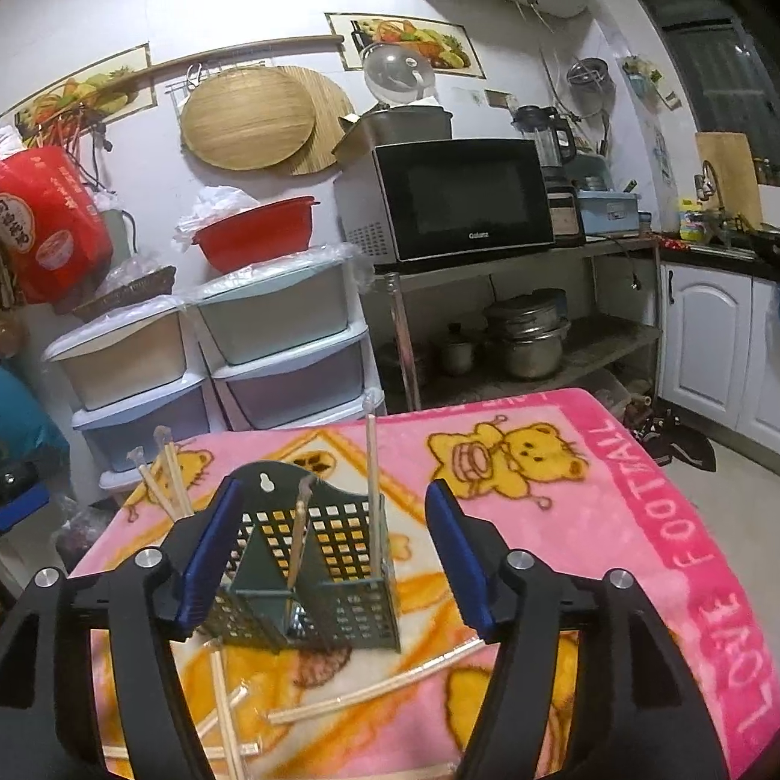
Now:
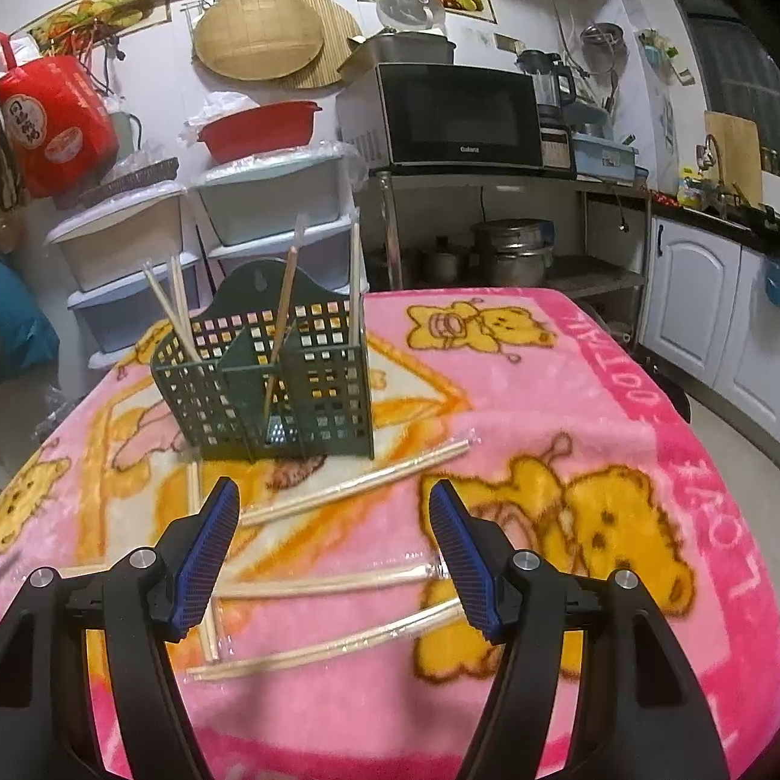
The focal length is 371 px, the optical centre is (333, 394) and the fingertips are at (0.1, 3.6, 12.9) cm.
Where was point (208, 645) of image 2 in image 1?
out of view
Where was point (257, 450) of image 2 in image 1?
[280, 643]
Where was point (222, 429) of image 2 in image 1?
[244, 628]
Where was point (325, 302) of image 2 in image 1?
[342, 504]
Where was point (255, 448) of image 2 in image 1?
[279, 642]
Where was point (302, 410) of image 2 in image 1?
[324, 617]
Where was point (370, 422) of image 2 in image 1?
[394, 613]
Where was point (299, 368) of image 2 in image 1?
[319, 593]
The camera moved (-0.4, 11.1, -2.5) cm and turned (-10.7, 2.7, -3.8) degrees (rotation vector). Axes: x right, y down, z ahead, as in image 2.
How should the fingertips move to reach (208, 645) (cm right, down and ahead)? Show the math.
Same point in image 1: out of view, so can't triangulate
Depth: about 17.5 cm
Right of the camera: about -7.5 cm
Down from the camera: about 15.0 cm
From the fingertips = (right, down, depth) - fingertips = (-7.5, 15.0, 17.5) - (0.1, 3.6, 12.9) = (-7.6, 11.4, 4.6) cm
Is that point where the fingertips would close? no
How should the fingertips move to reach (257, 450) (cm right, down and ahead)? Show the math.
Same point in image 1: (280, 643)
Lens distortion: too large to triangulate
Depth: about 32.2 cm
Right of the camera = (x - centre x) * depth / focal length = (257 - 333) * 32.2 / 371 = -6.6 cm
Down from the camera = (y - centre y) * depth / focal length = (450 - 394) * 32.2 / 371 = 4.9 cm
From the fingertips = (right, down, depth) - fingertips = (-6.6, 4.9, 32.2) - (0.1, 3.6, 12.9) = (-6.7, 1.3, 19.3) cm
Is that point where the fingertips would close? no
